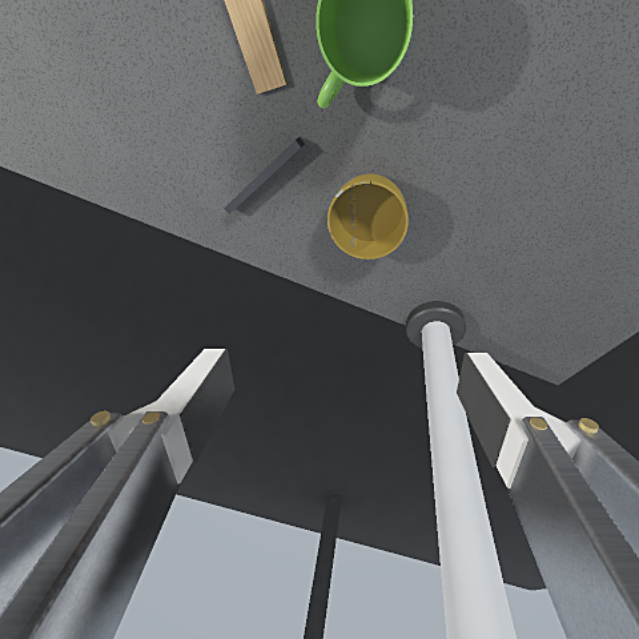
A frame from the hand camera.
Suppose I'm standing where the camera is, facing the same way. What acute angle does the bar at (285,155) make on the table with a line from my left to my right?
41 deg
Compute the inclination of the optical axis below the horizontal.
47 deg
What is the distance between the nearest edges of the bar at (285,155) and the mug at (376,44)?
50 millimeters
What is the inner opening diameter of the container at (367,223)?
88 millimeters
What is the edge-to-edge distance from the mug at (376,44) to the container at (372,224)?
72 millimeters
